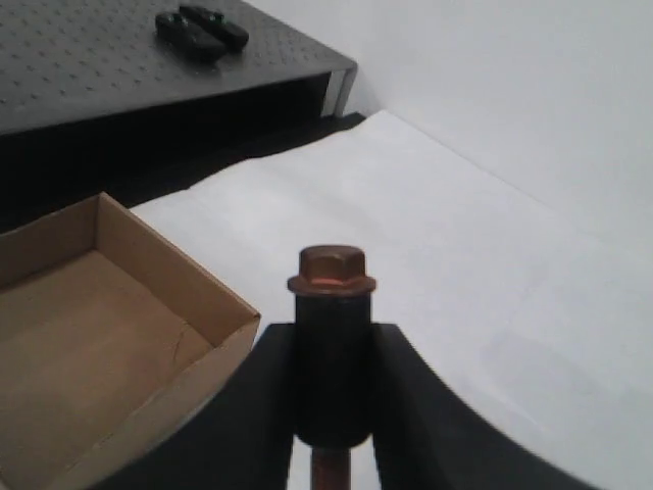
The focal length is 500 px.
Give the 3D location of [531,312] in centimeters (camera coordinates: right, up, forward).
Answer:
(18.0, -7.9, 44.7)

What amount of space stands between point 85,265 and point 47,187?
0.378ft

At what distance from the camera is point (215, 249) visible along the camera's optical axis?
388 millimetres

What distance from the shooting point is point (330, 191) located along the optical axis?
0.501 m

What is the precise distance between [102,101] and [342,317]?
0.371 m

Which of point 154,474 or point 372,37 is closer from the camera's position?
point 154,474

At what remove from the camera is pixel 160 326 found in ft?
1.046

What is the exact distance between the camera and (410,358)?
0.315 ft

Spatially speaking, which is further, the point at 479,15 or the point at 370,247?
the point at 479,15

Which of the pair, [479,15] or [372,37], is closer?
[479,15]

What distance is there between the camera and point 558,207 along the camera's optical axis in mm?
635

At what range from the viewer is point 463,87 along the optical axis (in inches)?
26.05

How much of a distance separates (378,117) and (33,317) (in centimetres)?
49.2

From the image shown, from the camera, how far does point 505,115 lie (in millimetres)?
641

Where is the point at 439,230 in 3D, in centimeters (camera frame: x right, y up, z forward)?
(11.3, -0.7, 50.8)

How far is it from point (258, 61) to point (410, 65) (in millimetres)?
231

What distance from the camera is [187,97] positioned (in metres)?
0.463
